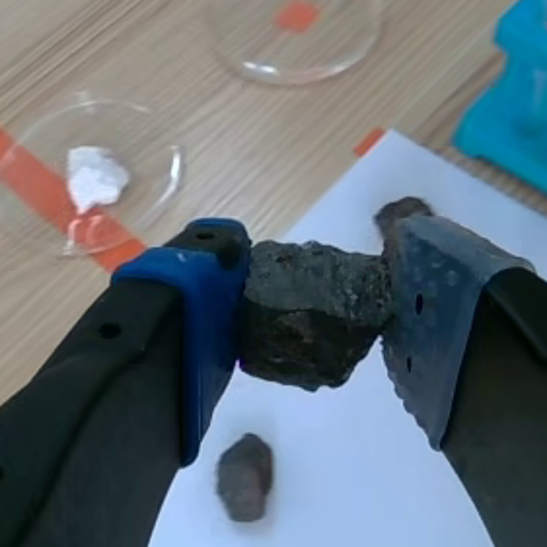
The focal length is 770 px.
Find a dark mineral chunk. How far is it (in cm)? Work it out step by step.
Position in the image: (244, 472)
Opposite edges: (245, 435), (245, 522)
Size in the image = 522 - 435 = 87 px
Physical size ≈ 2.9 cm
Distance = focal length × physical size / size in the image = 770 × 2.9 / 87 = 25.7 cm
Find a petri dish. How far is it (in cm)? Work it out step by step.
Position in the image: (294, 20)
Opposite edges: (207, 19), (380, 19)
Size in the image = 380 - 207 = 173 px
Physical size ≈ 9.1 cm
Distance = focal length × physical size / size in the image = 770 × 9.1 / 173 = 40.5 cm
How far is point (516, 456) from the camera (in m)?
0.11
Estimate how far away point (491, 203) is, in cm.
32.6
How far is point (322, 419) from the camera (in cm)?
28.5
